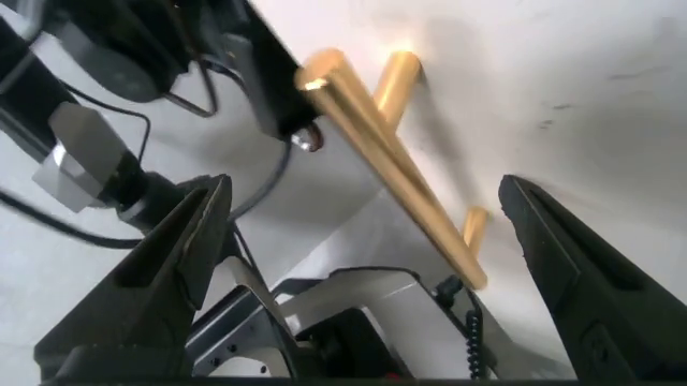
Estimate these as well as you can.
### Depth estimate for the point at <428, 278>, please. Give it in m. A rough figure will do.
Approximately 0.77m

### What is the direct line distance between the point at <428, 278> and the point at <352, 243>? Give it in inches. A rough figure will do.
Approximately 9in

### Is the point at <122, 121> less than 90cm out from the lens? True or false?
True

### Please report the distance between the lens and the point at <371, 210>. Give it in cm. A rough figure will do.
Approximately 94cm

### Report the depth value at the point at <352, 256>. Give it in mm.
Approximately 899mm

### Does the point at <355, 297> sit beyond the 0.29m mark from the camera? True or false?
True

